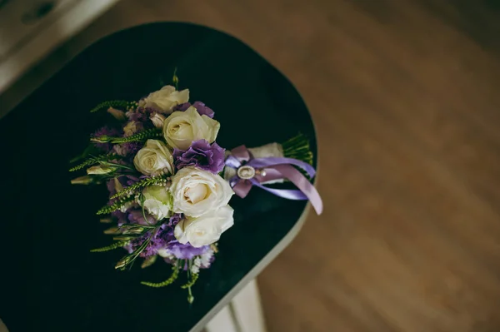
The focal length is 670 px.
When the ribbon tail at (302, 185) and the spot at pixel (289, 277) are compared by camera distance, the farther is the spot at pixel (289, 277).
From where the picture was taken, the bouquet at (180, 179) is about 75.6 cm away.
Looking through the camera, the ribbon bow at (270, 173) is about 94.0 cm away.
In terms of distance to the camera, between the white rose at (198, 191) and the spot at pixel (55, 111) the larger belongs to the spot at pixel (55, 111).
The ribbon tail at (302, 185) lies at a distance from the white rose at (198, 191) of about 21.4 cm.
